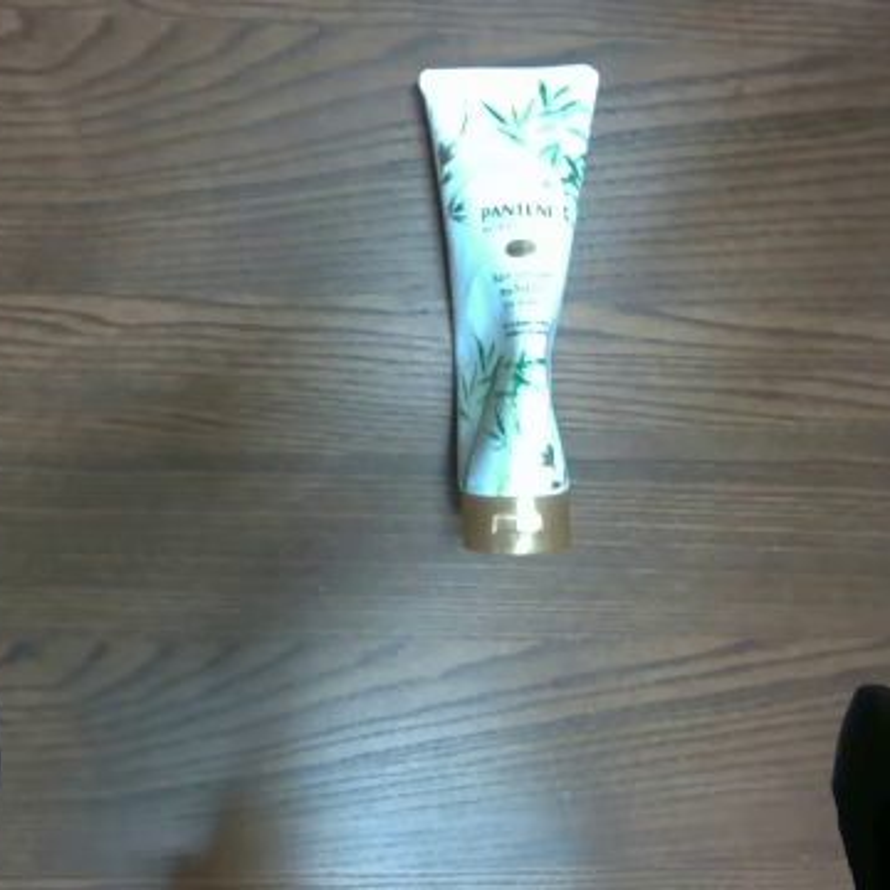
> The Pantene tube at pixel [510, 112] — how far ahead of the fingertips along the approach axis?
Roughly 30.2 centimetres.
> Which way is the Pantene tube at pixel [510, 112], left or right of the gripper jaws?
Right.
